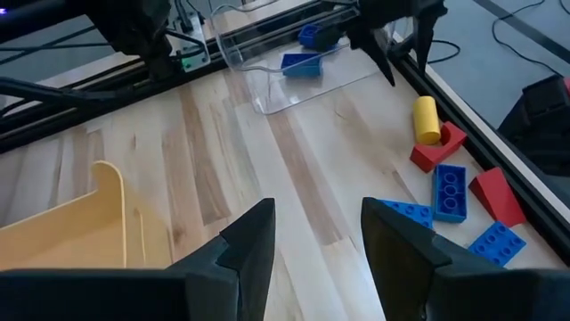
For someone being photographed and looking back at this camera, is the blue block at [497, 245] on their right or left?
left
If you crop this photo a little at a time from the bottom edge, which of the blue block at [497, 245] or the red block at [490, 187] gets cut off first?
the blue block
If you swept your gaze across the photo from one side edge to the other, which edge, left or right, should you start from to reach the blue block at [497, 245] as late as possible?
left
